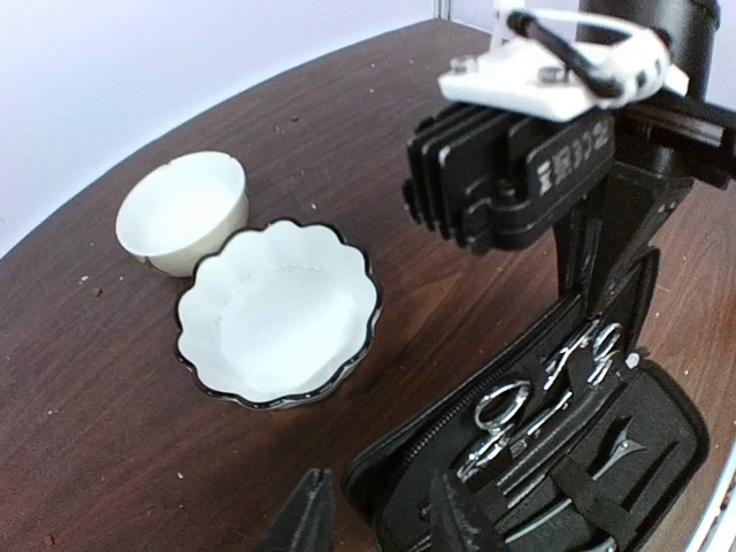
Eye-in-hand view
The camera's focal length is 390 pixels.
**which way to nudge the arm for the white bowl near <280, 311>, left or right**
left

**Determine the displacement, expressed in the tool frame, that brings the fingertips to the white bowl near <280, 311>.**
left by 75 millimeters / down by 43 millimeters / forward by 182 millimeters

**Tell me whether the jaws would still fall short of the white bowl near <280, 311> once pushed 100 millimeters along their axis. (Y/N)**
Y

